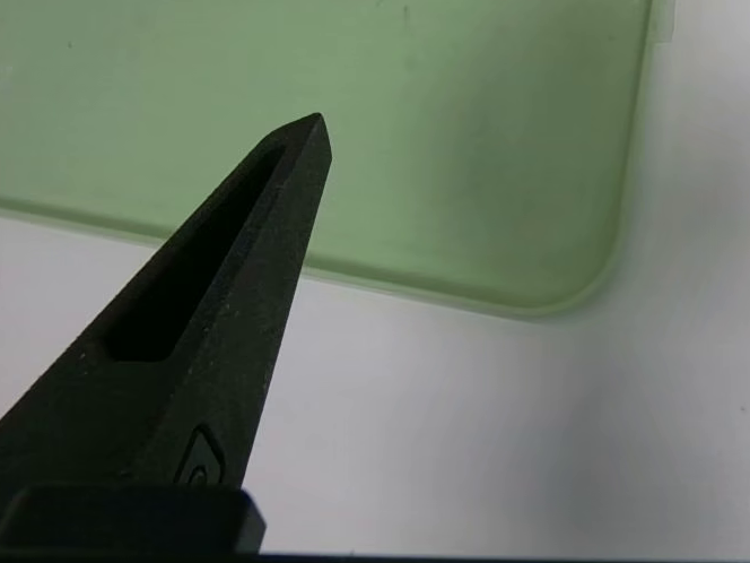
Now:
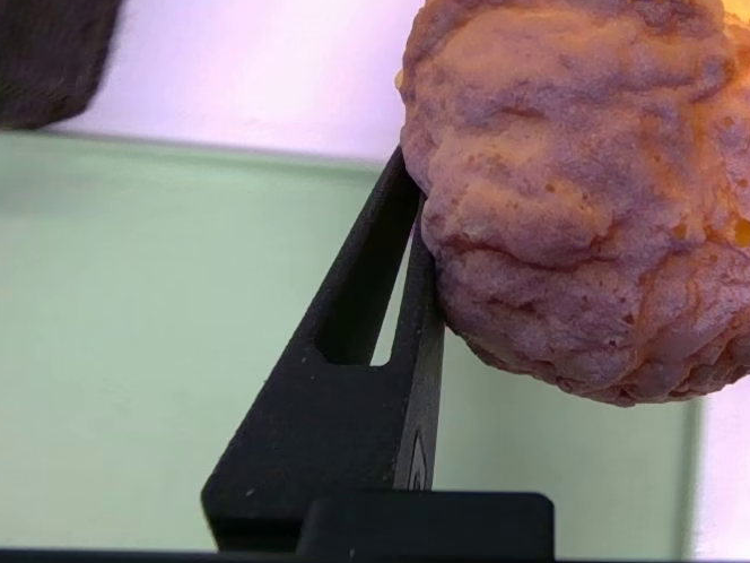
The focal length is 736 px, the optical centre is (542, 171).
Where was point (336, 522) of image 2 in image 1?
on the gripper
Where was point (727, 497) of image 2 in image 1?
out of view
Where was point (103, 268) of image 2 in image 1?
out of view
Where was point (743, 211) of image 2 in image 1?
out of view
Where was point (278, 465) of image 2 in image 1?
on the gripper
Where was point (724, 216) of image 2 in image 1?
out of view
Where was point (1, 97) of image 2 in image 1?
out of view
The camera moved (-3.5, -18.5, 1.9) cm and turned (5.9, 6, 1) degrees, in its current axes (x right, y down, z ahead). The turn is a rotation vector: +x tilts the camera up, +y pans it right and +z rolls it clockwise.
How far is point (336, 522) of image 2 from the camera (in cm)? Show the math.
In image 1: it moves with the camera, so can't triangulate
Estimated depth ≈ 6.5 cm
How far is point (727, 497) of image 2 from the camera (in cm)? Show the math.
In image 1: out of view, so can't triangulate
Estimated depth ≈ 27.5 cm
